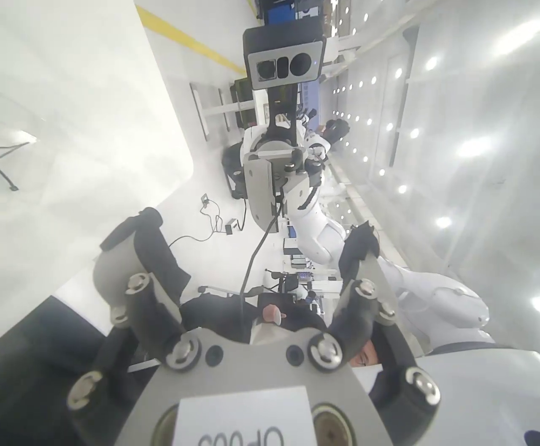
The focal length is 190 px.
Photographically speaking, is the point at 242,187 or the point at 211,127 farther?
the point at 211,127

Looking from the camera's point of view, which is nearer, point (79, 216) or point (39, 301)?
point (39, 301)

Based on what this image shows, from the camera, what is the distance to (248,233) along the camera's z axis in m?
3.16

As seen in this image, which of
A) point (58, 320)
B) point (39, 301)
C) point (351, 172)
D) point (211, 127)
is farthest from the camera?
point (351, 172)

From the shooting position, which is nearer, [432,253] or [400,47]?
[432,253]

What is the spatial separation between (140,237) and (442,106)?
5288mm

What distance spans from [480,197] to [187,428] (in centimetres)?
453.2

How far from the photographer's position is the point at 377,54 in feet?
17.39

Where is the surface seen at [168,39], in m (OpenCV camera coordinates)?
(-0.751, -1.486, 1.541)

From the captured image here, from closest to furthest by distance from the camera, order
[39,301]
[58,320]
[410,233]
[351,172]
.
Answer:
[39,301]
[58,320]
[410,233]
[351,172]

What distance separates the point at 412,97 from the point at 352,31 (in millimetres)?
3221

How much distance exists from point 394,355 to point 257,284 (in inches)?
133.60

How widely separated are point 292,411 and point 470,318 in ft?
1.66

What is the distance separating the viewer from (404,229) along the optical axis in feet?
14.89

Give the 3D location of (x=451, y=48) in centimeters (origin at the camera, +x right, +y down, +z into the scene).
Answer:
(334.6, -302.0, 328.1)

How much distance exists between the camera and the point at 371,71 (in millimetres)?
5568

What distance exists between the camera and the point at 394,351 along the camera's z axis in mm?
66

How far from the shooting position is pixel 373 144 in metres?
5.77

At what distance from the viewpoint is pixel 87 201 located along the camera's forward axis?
0.906ft

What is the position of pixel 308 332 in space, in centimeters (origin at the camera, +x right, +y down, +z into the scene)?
(1.6, 3.7, 6.3)

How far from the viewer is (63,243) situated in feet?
0.81

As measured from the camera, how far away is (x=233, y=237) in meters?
2.54

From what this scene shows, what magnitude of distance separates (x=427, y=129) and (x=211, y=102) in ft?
14.22
